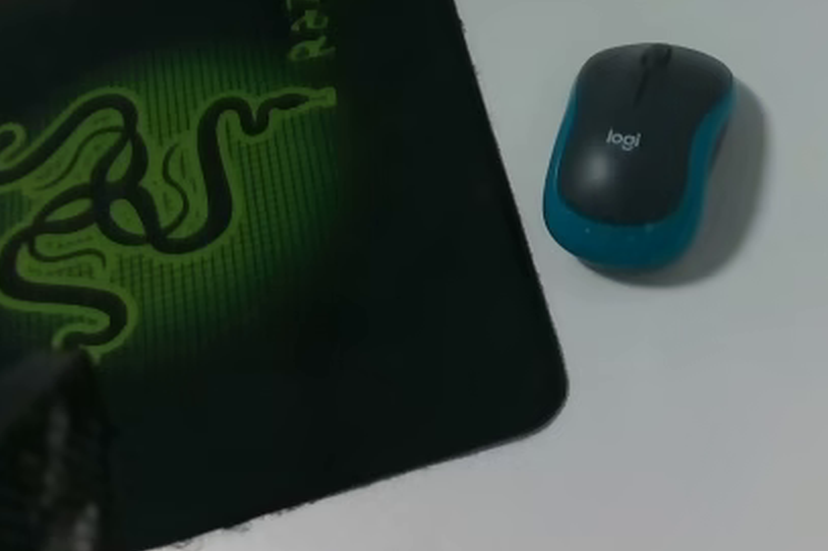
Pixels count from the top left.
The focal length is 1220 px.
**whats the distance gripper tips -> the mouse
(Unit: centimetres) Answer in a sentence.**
The straight-line distance between the gripper tips and the mouse is 29.0 centimetres.

